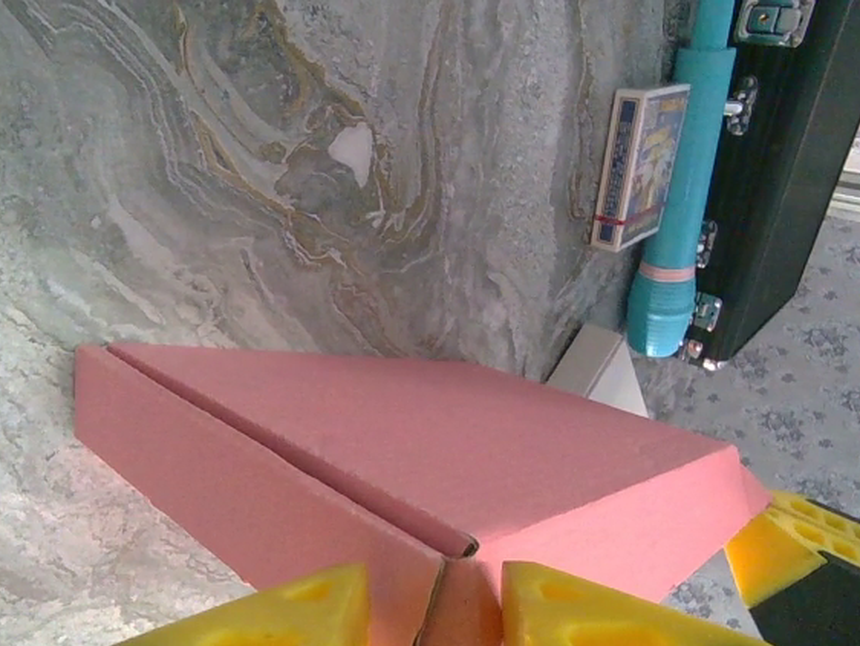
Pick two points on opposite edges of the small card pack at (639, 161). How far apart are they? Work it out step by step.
True size ≈ 8.7 cm
Edges: (623, 249), (653, 89)
Size in pixels = sqrt((653 - 623)^2 + (249 - 89)^2) = 163 px
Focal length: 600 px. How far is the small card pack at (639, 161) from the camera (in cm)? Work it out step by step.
Distance from the camera = focal length * true size / size in pixels = 600 * 8.7 / 163 = 32.0 cm
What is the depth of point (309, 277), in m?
0.21
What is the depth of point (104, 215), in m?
0.16
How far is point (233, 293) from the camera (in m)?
0.19
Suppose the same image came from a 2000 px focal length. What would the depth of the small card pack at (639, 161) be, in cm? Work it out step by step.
Distance from the camera = focal length * true size / size in pixels = 2000 * 8.7 / 163 = 106.7 cm
